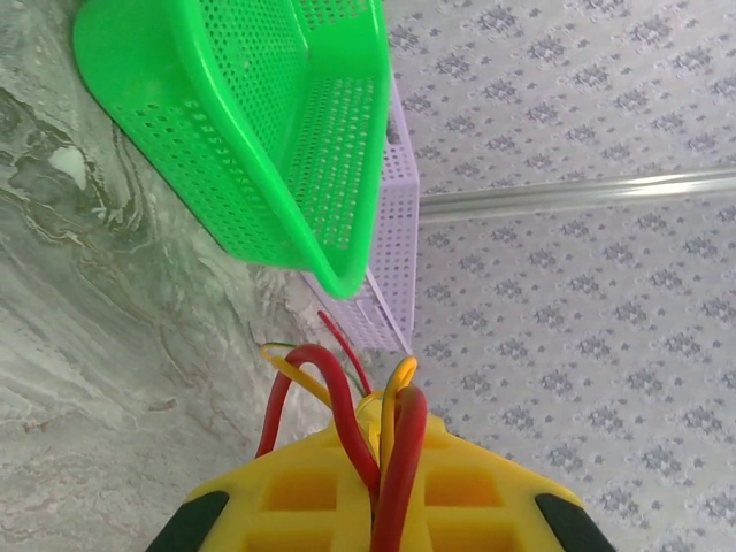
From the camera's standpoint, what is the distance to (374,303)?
1.645 ft

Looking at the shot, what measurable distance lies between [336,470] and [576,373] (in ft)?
2.468

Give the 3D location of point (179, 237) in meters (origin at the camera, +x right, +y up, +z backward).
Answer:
(-0.130, 0.026, -0.303)

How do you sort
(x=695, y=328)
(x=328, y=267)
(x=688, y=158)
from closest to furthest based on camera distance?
1. (x=328, y=267)
2. (x=695, y=328)
3. (x=688, y=158)

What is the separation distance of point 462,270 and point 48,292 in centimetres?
73.5

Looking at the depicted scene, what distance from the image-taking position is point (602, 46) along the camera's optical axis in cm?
61.3

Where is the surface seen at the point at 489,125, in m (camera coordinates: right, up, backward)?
(0.193, 0.251, -0.750)

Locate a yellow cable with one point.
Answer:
[308,381]

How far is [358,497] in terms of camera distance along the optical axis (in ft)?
0.206

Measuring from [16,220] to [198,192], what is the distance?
9.8 cm

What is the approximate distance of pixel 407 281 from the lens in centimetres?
68.9

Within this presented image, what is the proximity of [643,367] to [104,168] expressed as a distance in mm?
767

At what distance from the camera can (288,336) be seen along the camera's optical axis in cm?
45.0

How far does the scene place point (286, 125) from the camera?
0.461m

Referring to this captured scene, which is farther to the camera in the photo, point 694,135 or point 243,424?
point 694,135

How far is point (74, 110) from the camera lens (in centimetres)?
23.0

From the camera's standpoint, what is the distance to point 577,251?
0.827 meters

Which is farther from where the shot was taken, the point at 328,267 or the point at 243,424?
the point at 243,424
